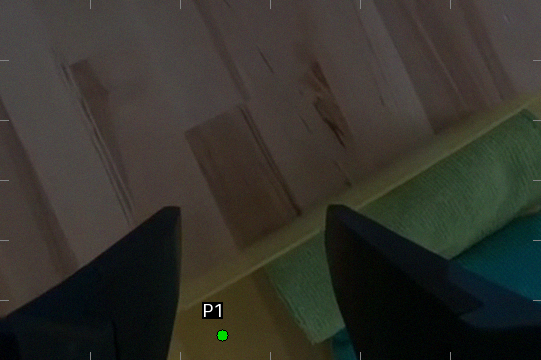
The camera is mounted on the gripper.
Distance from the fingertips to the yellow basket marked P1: 6.9 inches.
